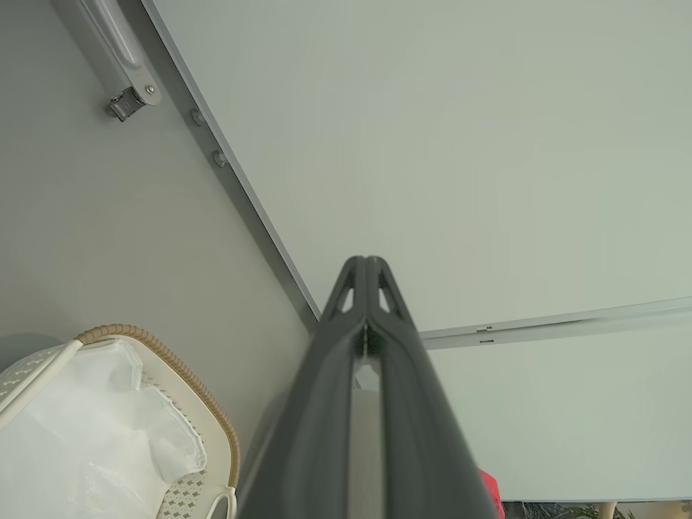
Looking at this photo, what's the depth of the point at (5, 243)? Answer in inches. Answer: Its depth is about 15.7 in.
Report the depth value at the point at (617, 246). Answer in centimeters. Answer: 65.8 cm from the camera.
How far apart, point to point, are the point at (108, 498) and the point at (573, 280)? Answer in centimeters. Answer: I get 85.0 cm.
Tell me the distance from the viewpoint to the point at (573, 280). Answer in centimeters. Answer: Roughly 72.1 cm.
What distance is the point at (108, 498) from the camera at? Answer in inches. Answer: I'd say 15.8 in.
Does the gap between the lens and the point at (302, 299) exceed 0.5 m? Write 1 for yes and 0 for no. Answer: 1
